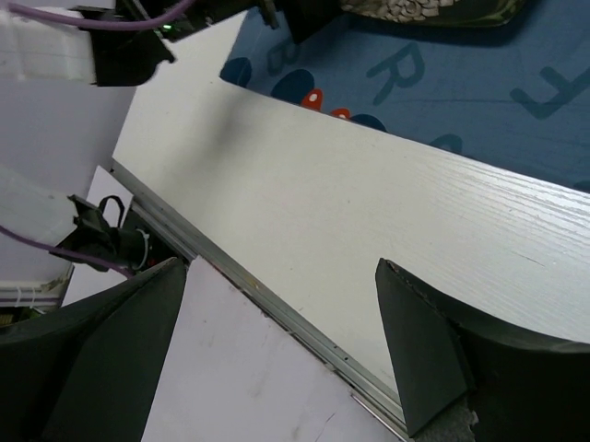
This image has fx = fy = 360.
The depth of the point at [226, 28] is 22.2 in.
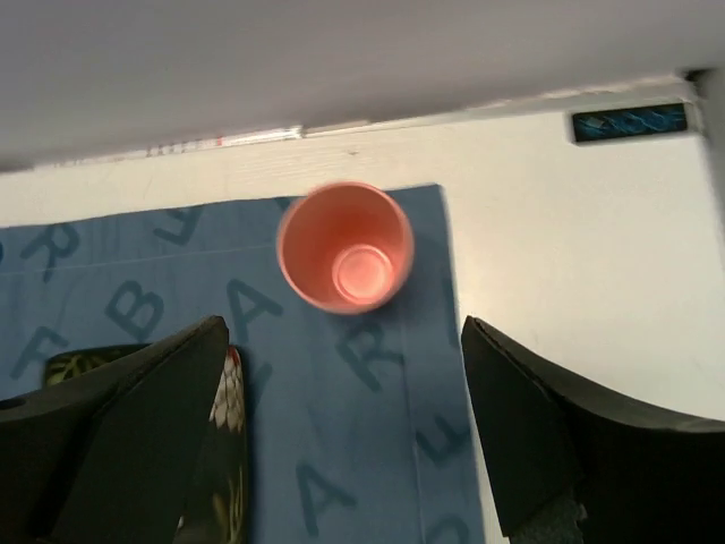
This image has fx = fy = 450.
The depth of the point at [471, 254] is 16.2 in.
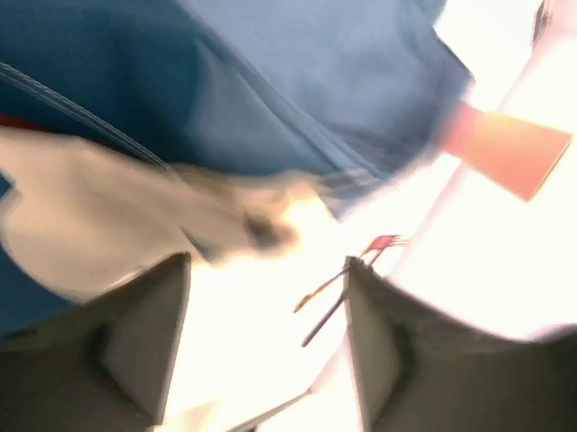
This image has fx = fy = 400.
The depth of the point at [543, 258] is 23.9 in.
